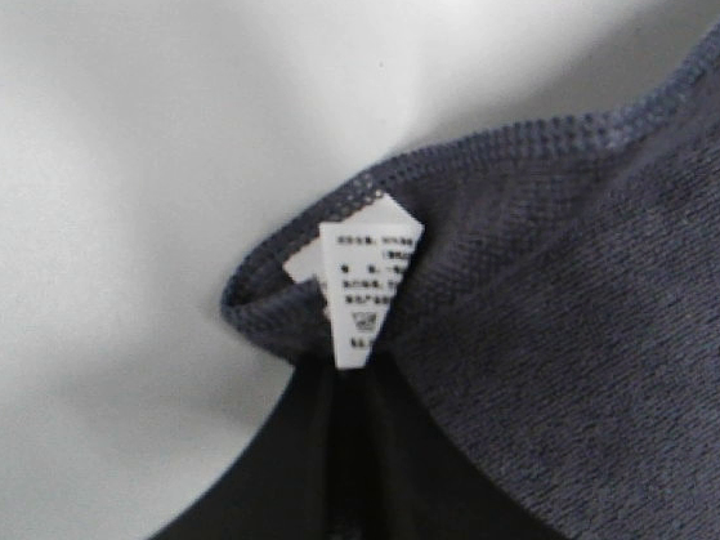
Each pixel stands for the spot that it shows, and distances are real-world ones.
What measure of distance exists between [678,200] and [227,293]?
0.305 feet

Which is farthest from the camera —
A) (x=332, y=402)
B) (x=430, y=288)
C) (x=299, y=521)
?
(x=430, y=288)

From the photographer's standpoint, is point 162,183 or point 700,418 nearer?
point 162,183

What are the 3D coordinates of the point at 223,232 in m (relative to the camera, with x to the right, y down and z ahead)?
(-0.025, -0.007, 0.117)

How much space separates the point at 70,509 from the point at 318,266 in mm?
62

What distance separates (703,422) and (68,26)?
0.144m

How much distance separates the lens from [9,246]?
0.109 m

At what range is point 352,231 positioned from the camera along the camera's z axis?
0.116 meters

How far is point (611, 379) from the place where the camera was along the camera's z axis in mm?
131

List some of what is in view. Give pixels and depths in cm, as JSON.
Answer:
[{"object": "small white care tag", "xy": [365, 288], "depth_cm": 11.5}]

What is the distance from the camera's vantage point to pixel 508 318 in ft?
0.423

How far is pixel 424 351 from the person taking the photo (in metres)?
0.128

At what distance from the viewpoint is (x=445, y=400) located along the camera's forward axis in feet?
0.417

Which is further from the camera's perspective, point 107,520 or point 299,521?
point 107,520

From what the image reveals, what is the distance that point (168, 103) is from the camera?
113 millimetres

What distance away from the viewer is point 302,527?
2.65 inches

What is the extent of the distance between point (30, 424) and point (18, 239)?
3.3 centimetres

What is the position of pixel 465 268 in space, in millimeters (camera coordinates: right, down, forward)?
(20, 0, 122)
